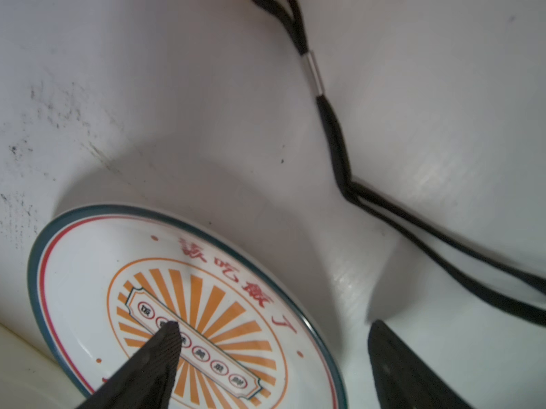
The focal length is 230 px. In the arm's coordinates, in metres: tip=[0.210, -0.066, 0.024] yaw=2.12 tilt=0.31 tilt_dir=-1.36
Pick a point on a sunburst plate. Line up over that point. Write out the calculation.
Sunburst plate: pixel (178, 301)
Where the gripper would land: (279, 321)
Error right in the picture: about -0.055 m
Error up in the picture: about -0.008 m (measured in the arm's xy plane; from this camera angle, the point appears above the landing spot)
Picture right, in the arm's axes = (cos(yaw), sin(yaw)) = (cos(2.12), sin(2.12)) = (-0.522, 0.853)
Picture up, in the arm's axes = (-sin(yaw), cos(yaw)) = (-0.853, -0.522)
Move = error right * picture right + error up * picture up = -0.055 * (-0.522, 0.853) + (-0.008) * (-0.853, -0.522) = (0.036, -0.043) m
Target = tip + move = (0.210, -0.066) + (0.036, -0.043) = (0.246, -0.109) m
Distance to move = sqrt(0.036^2 + (-0.043)^2) = 0.056 m
Lined up already (within 0.02 m)? 0.056 >= 0.02, so no
